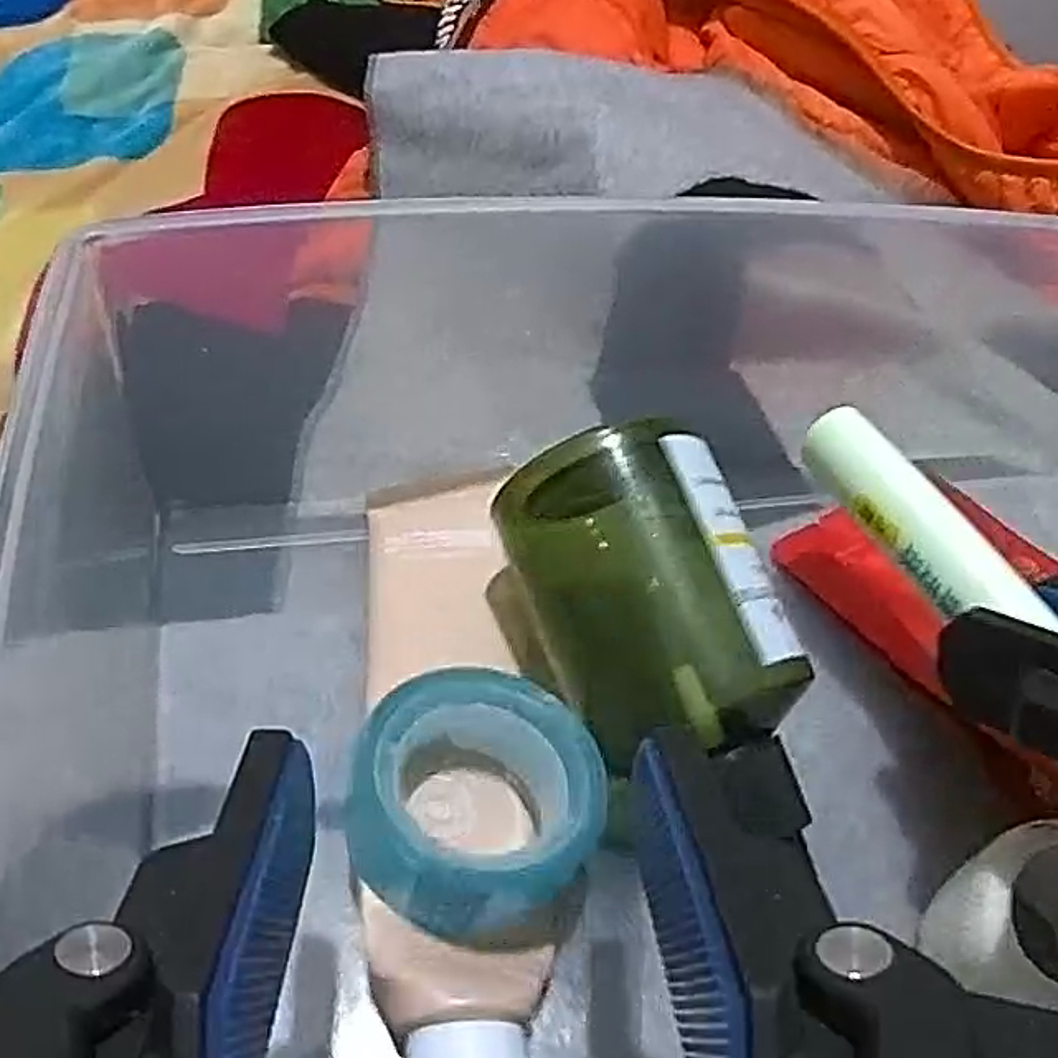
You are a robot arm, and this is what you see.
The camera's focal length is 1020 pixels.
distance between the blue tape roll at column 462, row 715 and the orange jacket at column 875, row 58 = 39.1 cm
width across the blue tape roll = 3.8 cm
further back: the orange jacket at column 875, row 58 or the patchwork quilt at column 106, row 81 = The patchwork quilt
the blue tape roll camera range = 15.0 cm
